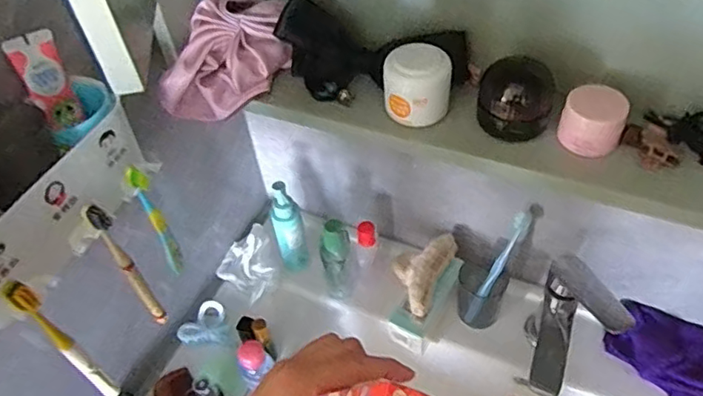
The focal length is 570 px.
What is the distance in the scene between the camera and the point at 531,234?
710mm

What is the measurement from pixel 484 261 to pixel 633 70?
0.35m

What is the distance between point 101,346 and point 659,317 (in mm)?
668

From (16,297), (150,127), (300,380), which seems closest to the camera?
(300,380)

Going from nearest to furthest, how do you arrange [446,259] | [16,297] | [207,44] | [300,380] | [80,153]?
[300,380], [16,297], [80,153], [207,44], [446,259]

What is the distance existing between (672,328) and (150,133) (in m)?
0.67

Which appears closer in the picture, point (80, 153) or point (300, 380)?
point (300, 380)

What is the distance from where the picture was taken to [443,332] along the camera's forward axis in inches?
29.35

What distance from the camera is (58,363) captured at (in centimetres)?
58.6

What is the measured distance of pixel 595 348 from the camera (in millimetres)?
709

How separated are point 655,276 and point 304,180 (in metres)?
0.48

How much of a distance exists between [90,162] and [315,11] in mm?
250

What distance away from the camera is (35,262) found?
17.52 inches

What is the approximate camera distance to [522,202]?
0.68 metres

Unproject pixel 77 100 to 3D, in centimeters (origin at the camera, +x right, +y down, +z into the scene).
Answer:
(-23.4, -8.3, 49.9)

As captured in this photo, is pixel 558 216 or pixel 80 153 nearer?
pixel 80 153

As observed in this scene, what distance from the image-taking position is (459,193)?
2.381 feet

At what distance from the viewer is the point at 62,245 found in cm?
46.3

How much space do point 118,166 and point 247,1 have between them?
0.21m

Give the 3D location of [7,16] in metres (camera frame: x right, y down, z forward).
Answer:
(-0.261, -0.138, 0.446)

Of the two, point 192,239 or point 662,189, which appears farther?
point 192,239

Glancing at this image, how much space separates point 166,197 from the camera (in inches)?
28.37

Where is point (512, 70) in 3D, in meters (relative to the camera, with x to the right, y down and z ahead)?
(0.132, -0.104, 0.465)
